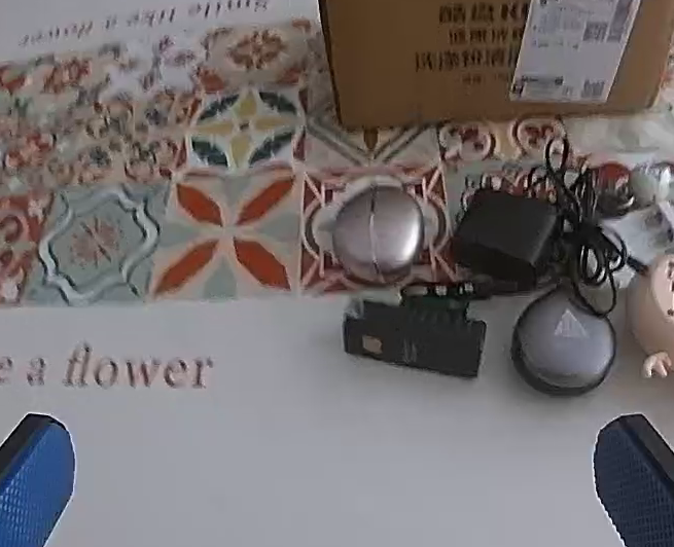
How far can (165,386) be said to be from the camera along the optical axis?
327 millimetres

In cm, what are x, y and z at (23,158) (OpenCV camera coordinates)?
(-24.9, -8.9, 45.3)

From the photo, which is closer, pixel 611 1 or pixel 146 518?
pixel 146 518

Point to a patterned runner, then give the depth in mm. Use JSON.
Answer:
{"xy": [95, 199], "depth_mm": 415}

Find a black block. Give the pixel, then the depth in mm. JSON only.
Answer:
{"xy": [415, 340], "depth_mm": 302}

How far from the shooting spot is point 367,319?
1.006 ft

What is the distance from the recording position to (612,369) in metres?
0.30

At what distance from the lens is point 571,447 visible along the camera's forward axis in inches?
11.17

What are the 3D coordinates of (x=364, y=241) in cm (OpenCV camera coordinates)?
(1.5, -1.7, 33.6)

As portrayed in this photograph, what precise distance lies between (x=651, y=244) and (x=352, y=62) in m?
0.21

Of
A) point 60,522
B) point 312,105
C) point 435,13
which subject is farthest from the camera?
point 312,105

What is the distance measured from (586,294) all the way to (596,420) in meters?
0.07

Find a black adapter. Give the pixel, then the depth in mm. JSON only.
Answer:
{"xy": [502, 239], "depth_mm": 327}

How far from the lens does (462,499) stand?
27.7cm

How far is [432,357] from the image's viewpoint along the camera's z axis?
0.31 m

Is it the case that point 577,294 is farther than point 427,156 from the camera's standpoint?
No

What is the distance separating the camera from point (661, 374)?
0.27m

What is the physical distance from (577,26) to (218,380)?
0.975 ft

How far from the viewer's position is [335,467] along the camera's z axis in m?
0.29

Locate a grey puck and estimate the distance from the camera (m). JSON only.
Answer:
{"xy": [559, 352], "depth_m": 0.286}

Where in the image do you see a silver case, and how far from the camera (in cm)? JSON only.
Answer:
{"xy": [379, 232], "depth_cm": 33.8}

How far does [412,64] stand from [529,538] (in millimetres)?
277
